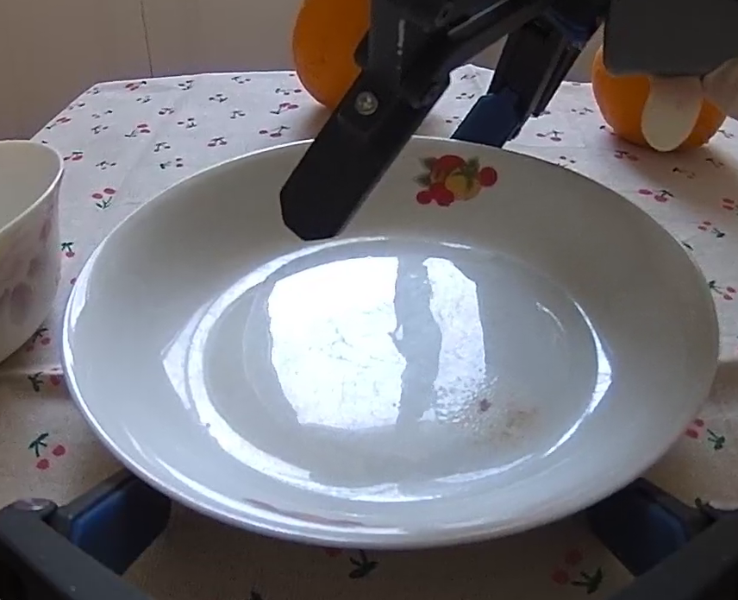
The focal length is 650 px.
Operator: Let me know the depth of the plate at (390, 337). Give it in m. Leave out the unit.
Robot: 0.190
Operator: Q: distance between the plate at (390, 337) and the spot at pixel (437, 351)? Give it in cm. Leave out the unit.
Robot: 1.5
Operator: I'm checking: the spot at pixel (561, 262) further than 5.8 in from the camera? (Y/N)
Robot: Y.
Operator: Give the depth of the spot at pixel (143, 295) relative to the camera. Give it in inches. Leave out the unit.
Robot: 7.1
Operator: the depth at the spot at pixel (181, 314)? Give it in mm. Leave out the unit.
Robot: 189
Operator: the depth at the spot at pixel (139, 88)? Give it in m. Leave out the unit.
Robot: 0.413
